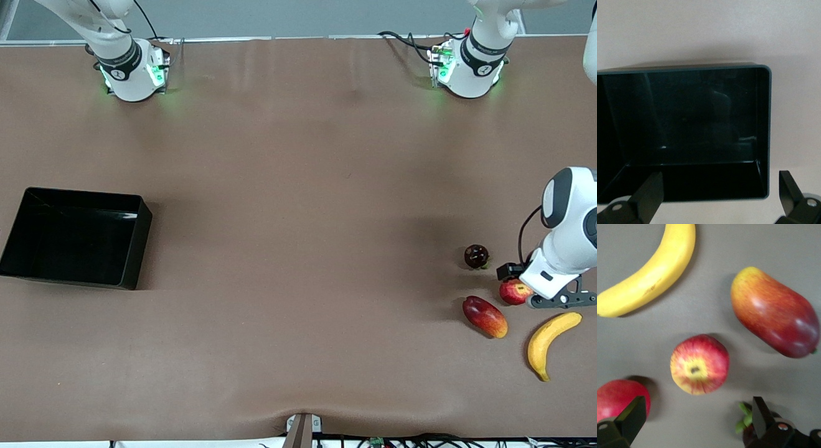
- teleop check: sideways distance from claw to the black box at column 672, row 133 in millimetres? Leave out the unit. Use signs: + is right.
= -117
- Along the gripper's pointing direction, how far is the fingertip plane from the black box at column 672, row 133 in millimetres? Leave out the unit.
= 250
